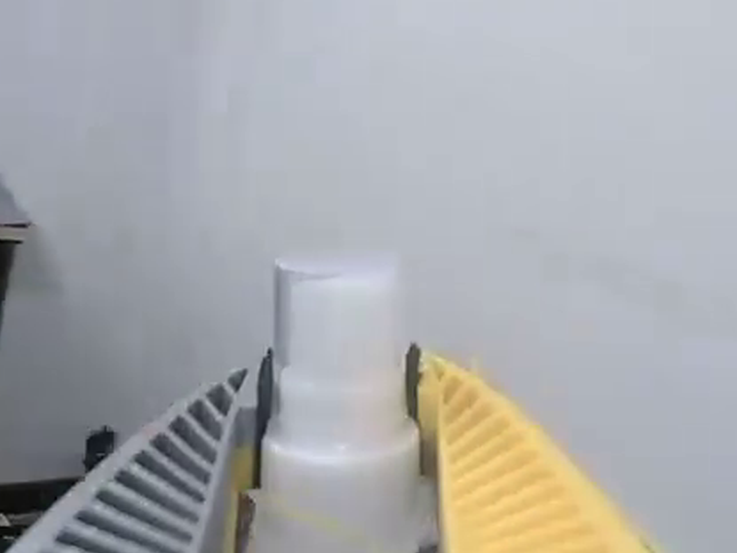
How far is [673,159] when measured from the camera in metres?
0.45

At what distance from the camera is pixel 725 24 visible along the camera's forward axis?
42.4cm

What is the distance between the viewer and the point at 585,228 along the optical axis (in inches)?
19.42

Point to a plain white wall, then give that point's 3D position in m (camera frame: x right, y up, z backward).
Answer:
(631, 93), at (0.153, 0.106, -0.465)

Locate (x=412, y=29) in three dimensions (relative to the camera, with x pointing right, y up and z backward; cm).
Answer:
(3.3, 18.1, -58.4)

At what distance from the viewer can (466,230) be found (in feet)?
1.84

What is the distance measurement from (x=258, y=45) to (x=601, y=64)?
0.35 metres

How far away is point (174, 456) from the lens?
0.11 meters

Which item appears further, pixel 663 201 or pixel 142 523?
pixel 663 201

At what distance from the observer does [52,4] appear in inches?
29.67

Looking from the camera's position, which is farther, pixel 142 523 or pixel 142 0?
pixel 142 0

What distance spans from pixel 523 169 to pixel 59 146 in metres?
0.49

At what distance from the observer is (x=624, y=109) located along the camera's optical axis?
469mm

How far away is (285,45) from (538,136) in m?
0.28

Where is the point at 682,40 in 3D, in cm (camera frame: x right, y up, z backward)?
(17.4, 13.1, -44.1)

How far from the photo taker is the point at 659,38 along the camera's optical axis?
451 millimetres

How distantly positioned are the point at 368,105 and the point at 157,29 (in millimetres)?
297

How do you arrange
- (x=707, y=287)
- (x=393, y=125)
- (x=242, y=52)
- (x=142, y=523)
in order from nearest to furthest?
(x=142, y=523) < (x=707, y=287) < (x=393, y=125) < (x=242, y=52)
